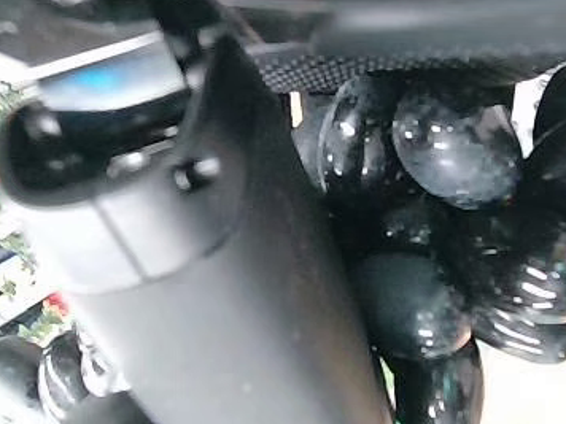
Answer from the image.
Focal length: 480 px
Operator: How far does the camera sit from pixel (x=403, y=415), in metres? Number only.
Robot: 0.092
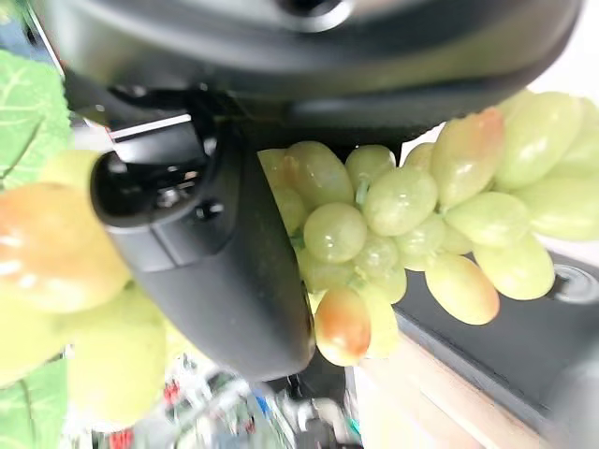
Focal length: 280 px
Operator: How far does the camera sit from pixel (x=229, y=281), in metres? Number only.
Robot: 0.068
